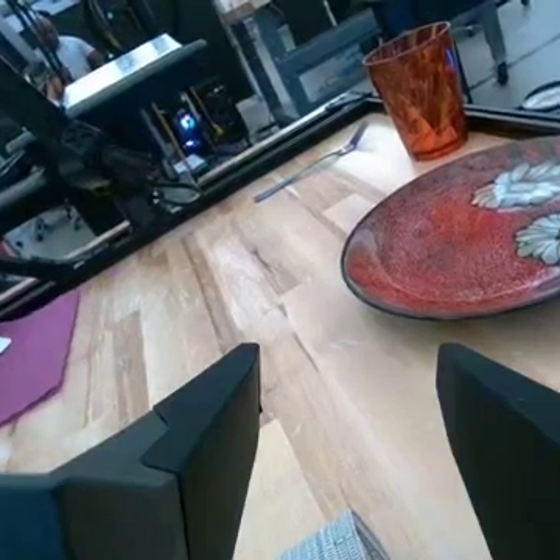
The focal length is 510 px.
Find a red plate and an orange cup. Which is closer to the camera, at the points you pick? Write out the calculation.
Red plate: at (504, 226), depth ≈ 36.4 cm
Orange cup: at (411, 64), depth ≈ 50.0 cm
Depths: 36.4 < 50.0
Answer: red plate
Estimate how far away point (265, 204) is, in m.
0.651
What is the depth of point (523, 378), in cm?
8.6
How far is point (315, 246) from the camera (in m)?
0.497
